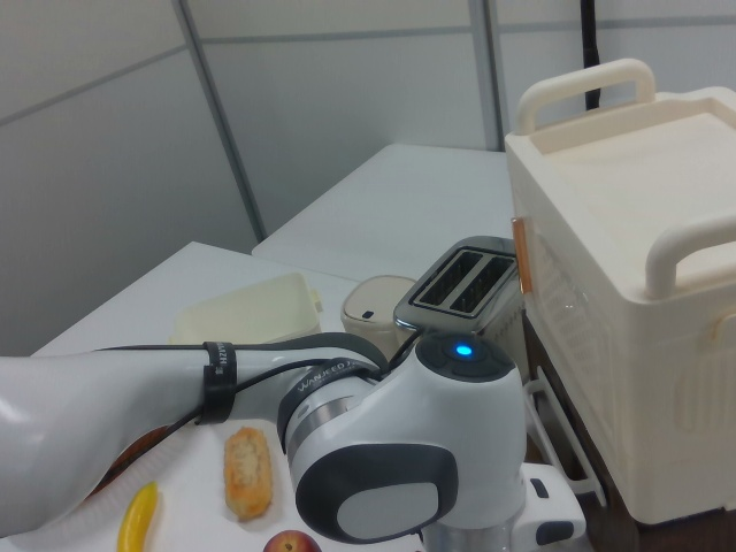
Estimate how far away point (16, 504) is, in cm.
40.1
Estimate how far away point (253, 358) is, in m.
0.553
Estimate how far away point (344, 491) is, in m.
0.458
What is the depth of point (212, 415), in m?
0.551
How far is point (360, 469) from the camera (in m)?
0.459
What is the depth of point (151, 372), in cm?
50.3
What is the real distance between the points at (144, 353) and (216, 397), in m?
0.067
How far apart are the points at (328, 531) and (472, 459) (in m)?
0.111
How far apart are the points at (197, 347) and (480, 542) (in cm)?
26.1
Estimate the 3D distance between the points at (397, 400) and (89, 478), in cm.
20.3
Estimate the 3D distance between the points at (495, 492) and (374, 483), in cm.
10.1
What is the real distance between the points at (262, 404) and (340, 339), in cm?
8.2
